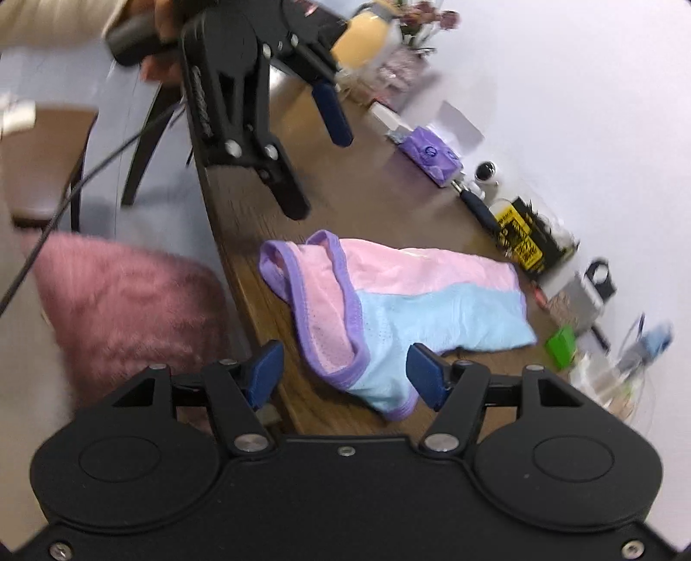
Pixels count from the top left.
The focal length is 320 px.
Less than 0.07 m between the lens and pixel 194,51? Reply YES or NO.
NO
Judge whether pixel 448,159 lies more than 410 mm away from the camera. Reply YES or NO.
YES
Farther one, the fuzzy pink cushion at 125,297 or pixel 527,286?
pixel 527,286
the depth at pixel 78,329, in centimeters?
22.3 cm
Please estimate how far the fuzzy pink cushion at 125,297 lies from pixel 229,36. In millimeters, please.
271 mm
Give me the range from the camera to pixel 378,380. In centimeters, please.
17.3 cm
